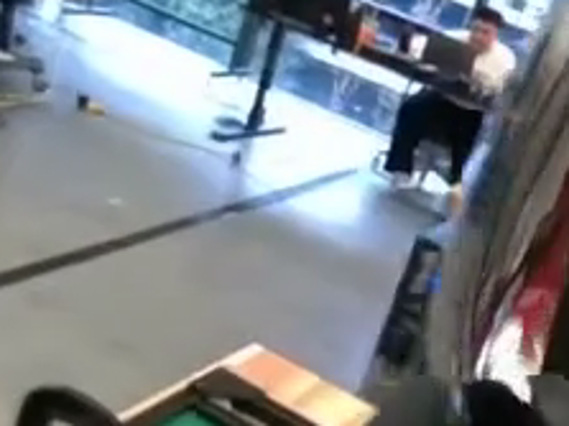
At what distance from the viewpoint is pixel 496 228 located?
0.102 m

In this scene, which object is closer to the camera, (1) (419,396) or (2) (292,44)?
(1) (419,396)

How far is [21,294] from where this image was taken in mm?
2737

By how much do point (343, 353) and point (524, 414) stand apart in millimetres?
2889

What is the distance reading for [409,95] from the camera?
15.748 feet

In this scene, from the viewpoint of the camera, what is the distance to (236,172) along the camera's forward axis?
450.6 centimetres

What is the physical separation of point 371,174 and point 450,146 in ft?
2.115

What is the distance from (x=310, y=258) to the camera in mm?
3685

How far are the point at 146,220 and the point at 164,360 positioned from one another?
110.0 cm

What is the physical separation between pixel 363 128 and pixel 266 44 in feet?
2.550

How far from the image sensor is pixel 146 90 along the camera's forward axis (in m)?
5.292

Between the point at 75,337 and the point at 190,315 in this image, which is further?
the point at 190,315

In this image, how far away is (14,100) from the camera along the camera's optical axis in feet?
14.728

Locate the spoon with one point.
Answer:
[567, 85]

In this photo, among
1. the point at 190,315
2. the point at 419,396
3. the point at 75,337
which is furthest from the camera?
the point at 190,315

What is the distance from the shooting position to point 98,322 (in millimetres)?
2690

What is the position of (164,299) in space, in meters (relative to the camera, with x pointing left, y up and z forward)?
(0.404, -0.305, 2.956)

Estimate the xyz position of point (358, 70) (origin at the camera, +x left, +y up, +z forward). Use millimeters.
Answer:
(-474, 879, 5185)
